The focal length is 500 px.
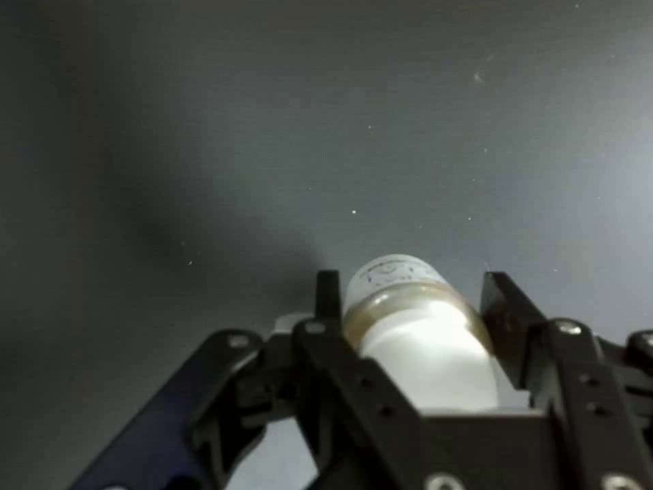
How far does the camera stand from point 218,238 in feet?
1.027

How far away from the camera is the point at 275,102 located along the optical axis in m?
0.360

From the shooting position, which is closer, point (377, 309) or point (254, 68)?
point (377, 309)

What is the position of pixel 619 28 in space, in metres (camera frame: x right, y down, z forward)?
(0.324, -0.239, 0.556)

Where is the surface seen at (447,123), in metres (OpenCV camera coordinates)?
(0.101, -0.101, 0.418)

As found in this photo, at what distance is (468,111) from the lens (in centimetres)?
43.1

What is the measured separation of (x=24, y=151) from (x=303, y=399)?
254mm

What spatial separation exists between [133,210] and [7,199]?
6.5 cm

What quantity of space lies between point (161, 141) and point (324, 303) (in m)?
0.223

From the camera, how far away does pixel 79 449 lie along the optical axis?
0.251m

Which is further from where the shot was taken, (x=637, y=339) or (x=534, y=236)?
(x=534, y=236)

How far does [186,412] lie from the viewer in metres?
0.093

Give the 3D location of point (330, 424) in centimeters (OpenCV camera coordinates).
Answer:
(0.1, 3.7, 10.2)

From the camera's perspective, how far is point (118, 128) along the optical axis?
311 mm

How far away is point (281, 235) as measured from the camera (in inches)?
12.98

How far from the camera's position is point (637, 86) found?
538mm

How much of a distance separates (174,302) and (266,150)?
123 millimetres

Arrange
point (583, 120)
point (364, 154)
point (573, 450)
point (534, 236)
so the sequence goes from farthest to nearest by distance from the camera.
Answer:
point (583, 120)
point (534, 236)
point (364, 154)
point (573, 450)

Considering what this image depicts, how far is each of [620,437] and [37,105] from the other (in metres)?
0.329

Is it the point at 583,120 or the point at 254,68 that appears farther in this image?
the point at 583,120

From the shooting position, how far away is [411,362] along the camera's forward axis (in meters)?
0.141

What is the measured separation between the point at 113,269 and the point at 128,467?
224 millimetres

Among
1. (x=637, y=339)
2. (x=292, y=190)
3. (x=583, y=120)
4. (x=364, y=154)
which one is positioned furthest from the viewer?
(x=583, y=120)
